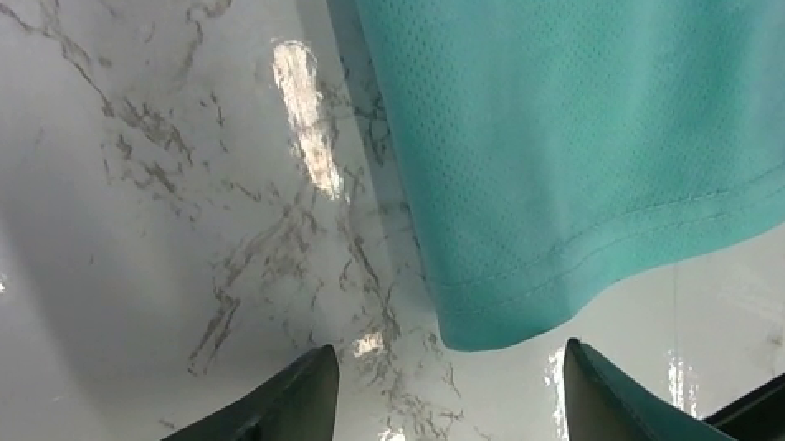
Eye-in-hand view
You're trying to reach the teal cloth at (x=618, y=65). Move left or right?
right
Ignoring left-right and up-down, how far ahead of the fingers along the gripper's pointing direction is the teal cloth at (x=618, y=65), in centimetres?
5
